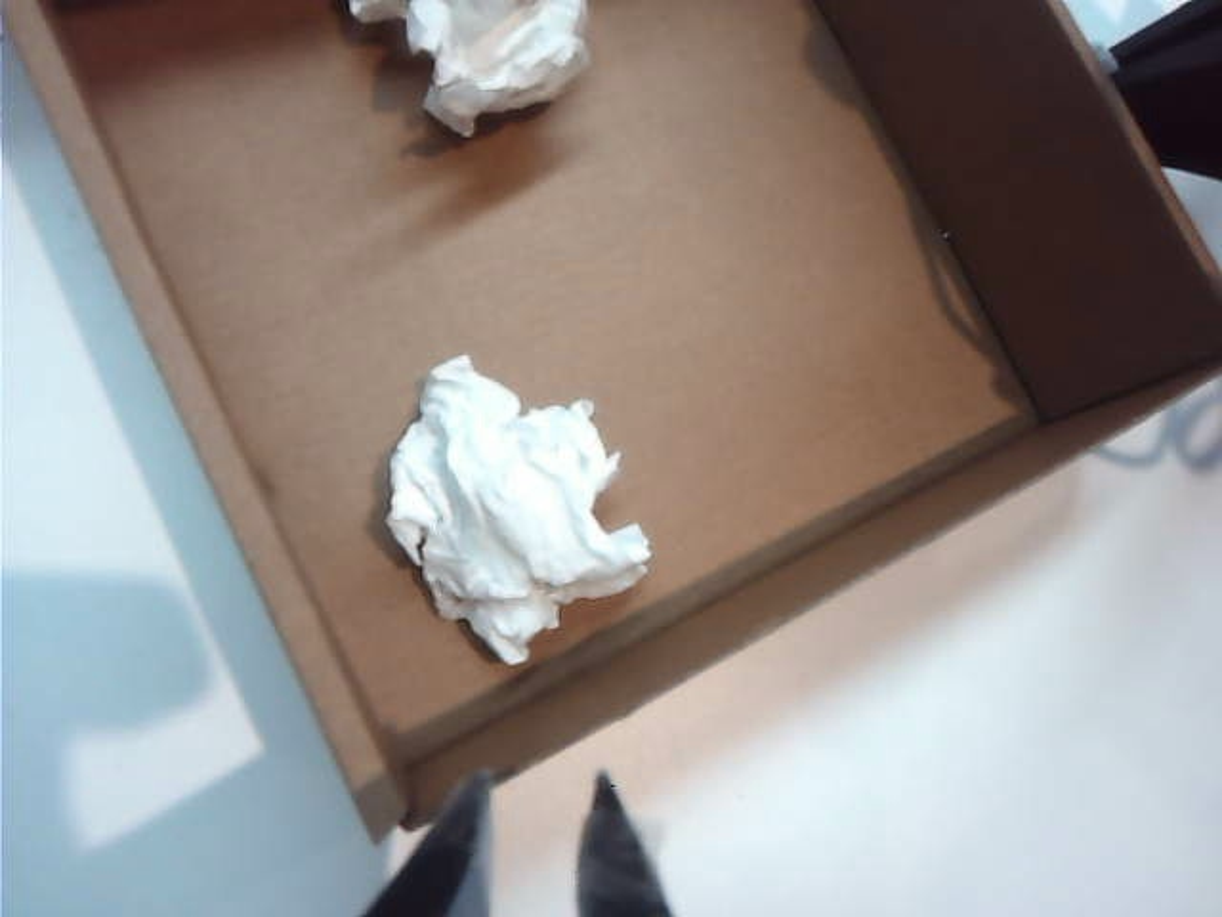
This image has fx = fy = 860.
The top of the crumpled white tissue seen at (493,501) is 3.3 cm above the table.
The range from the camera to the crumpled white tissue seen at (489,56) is 19.3 cm.
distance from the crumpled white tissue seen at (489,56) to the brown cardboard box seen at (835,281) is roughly 10.5 cm
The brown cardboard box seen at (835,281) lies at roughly 23.5 cm from the camera.
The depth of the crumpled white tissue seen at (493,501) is 16.6 cm.
